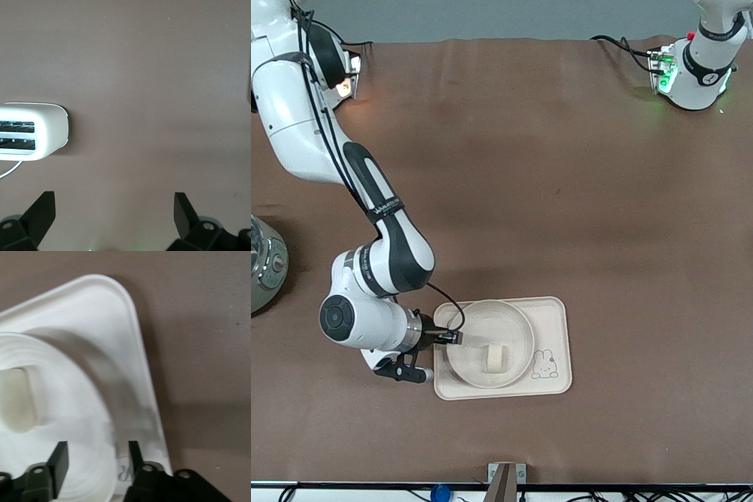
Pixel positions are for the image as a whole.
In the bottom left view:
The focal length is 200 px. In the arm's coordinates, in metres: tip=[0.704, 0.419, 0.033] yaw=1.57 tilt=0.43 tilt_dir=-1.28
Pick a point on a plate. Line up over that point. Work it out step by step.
Plate: at (73, 408)
Spot straight below the gripper: (110, 435)
Error right in the image ≈ -0.041 m
Error up in the image ≈ 0.019 m
Image right, in the arm's axes = (cos(yaw), sin(yaw)) = (cos(1.57), sin(1.57)) = (0.001, 1.000)
Image up, in the arm's axes = (-sin(yaw), cos(yaw)) = (-1.000, 0.001)
Move = error right × image right + error up × image up = -0.041 × (0.001, 1.000) + 0.019 × (-1.000, 0.001) = (-0.019, -0.041) m
Goal = tip + move = (0.704, 0.419) + (-0.019, -0.041) = (0.685, 0.378) m
Length of the move = √((-0.019)² + (-0.041)²) = 0.045 m
Lined up to begin with (within 0.02 m)? 0.045 ≥ 0.02, so no
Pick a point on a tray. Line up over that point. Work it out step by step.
Tray: at (133, 329)
Spot straight below the gripper: (110, 435)
Error right in the image ≈ 0.019 m
Error up in the image ≈ 0.095 m
Image right, in the arm's axes = (cos(yaw), sin(yaw)) = (cos(1.57), sin(1.57)) = (0.001, 1.000)
Image up, in the arm's axes = (-sin(yaw), cos(yaw)) = (-1.000, 0.001)
Move = error right × image right + error up × image up = 0.019 × (0.001, 1.000) + 0.095 × (-1.000, 0.001) = (-0.095, 0.019) m
Goal = tip + move = (0.704, 0.419) + (-0.095, 0.019) = (0.609, 0.438) m
Length of the move = √((-0.095)² + 0.019²) = 0.097 m
Lined up to begin with (within 0.02 m)? 0.097 ≥ 0.02, so no
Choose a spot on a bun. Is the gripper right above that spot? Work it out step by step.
Bun: at (8, 400)
Spot straight below the gripper: (110, 435)
Error right in the image ≈ -0.087 m
Error up in the image ≈ 0.034 m
Image right, in the arm's axes = (cos(yaw), sin(yaw)) = (cos(1.57), sin(1.57)) = (0.001, 1.000)
Image up, in the arm's axes = (-sin(yaw), cos(yaw)) = (-1.000, 0.001)
Move = error right × image right + error up × image up = -0.087 × (0.001, 1.000) + 0.034 × (-1.000, 0.001) = (-0.034, -0.087) m
Goal = tip + move = (0.704, 0.419) + (-0.034, -0.087) = (0.670, 0.332) m
Length of the move = √((-0.034)² + (-0.087)²) = 0.093 m
Lined up (within 0.02 m)? 0.093 ≥ 0.02, so no
